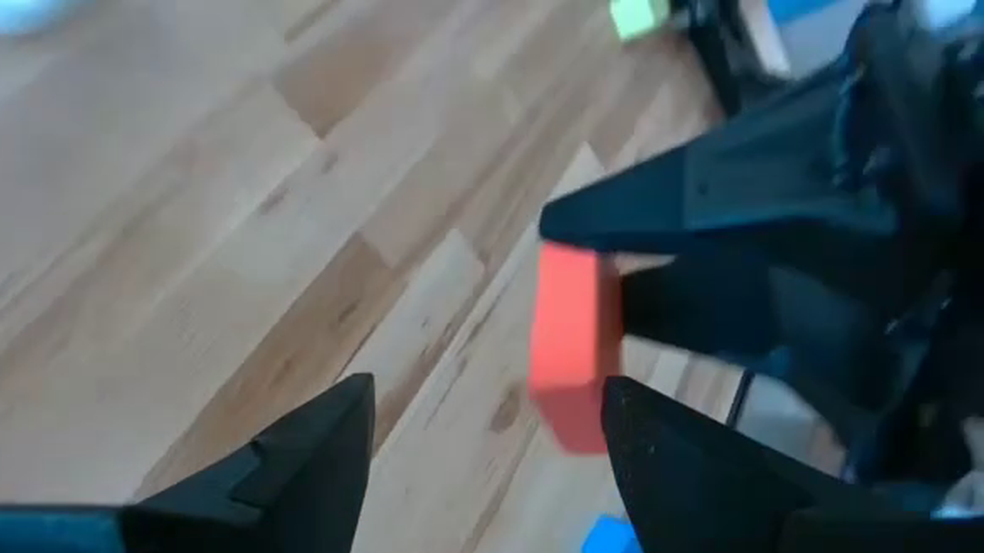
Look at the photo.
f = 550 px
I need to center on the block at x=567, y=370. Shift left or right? Right.
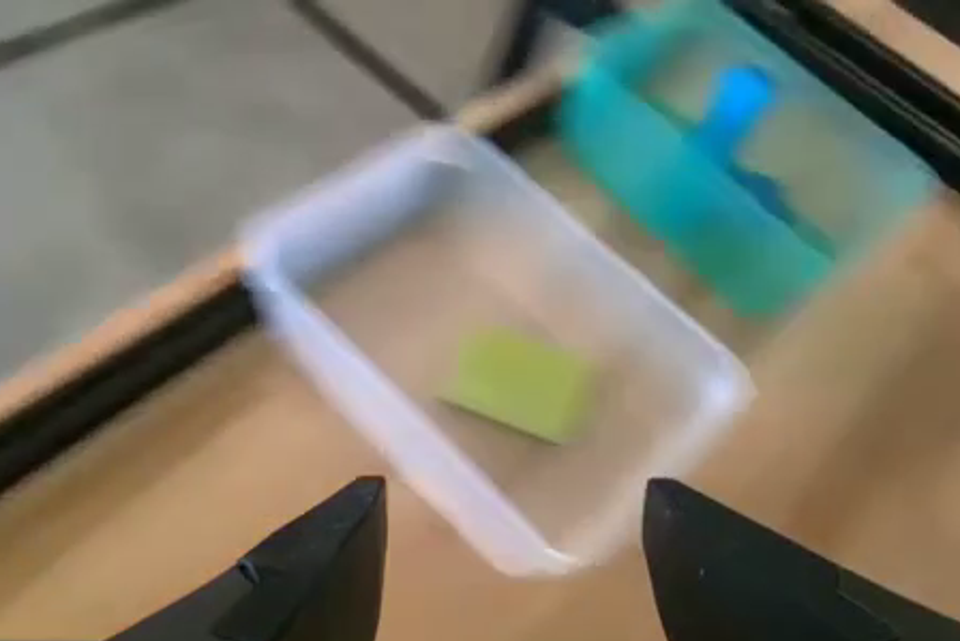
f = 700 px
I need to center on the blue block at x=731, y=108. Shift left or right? Right.
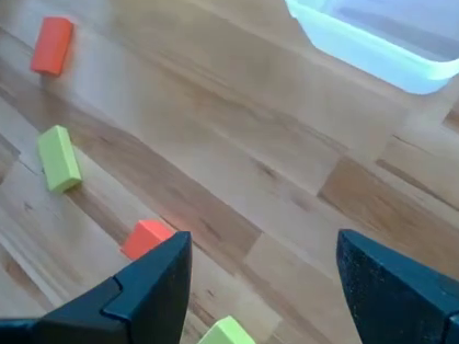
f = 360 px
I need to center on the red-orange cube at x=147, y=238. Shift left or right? Left.
